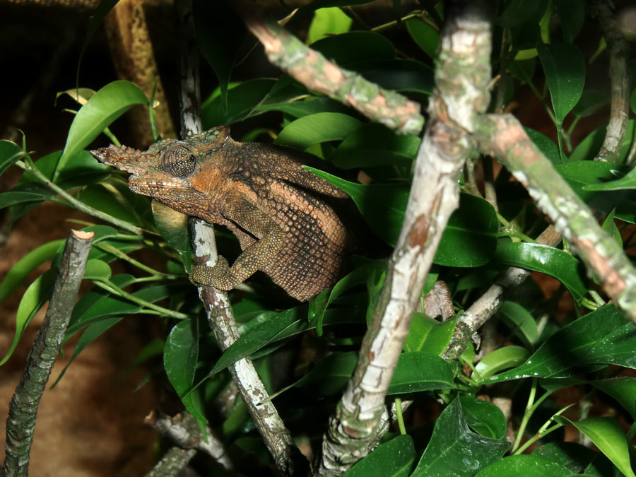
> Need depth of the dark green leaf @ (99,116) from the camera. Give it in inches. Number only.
14.0
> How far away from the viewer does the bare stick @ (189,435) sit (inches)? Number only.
18.1
